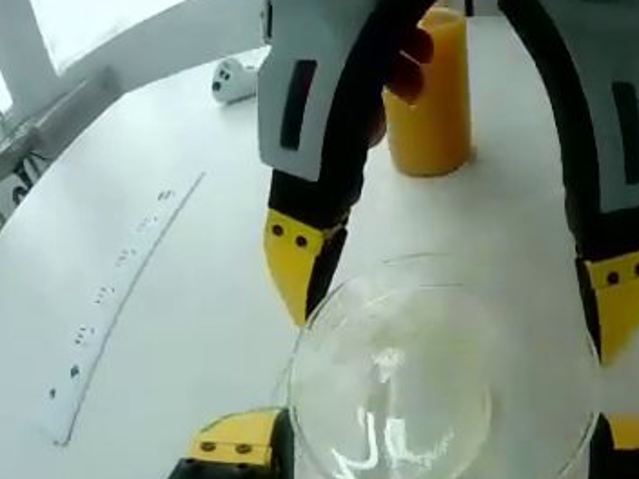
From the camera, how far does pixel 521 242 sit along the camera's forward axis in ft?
0.718

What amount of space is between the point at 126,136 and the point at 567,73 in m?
0.755

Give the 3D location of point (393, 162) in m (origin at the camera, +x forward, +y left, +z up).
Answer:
(0.306, -0.059, 0.063)

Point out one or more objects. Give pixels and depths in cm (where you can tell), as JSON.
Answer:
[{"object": "power strip", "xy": [109, 300], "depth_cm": 32.2}, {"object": "yellow bottle", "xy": [429, 106], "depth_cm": 24.8}, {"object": "clear dish", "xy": [445, 398]}]

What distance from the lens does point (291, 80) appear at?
0.376 ft

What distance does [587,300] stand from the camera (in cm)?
11.2

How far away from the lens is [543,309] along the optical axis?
0.593 ft

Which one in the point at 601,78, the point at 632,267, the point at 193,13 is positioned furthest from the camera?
the point at 193,13

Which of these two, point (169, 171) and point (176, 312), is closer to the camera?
point (176, 312)

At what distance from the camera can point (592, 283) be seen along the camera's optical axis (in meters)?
0.104

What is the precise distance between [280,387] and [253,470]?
13.0 cm

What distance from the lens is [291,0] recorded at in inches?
3.96

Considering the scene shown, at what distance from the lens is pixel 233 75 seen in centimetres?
51.8

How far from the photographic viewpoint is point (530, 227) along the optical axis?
8.82 inches

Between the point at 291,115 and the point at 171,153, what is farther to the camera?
the point at 171,153

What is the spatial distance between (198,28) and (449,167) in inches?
53.96

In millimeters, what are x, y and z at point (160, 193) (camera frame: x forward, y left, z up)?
(423, 190, 53)

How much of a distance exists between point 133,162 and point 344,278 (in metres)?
0.452
